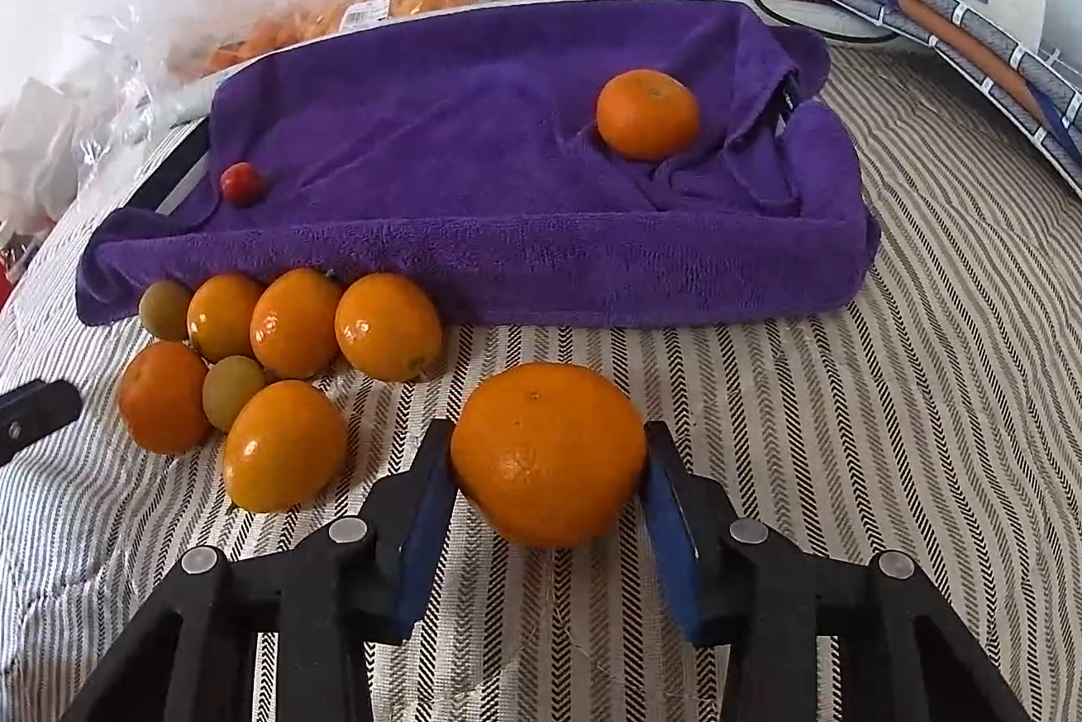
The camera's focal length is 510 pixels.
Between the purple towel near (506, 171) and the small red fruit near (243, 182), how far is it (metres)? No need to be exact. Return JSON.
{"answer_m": 0.14}
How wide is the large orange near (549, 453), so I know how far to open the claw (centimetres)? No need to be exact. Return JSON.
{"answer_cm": 4}
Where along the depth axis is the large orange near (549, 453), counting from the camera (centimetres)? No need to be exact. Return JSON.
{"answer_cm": 10}
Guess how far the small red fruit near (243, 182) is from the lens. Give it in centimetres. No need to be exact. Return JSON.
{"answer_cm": 22}
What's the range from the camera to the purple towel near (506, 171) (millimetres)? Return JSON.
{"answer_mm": 206}
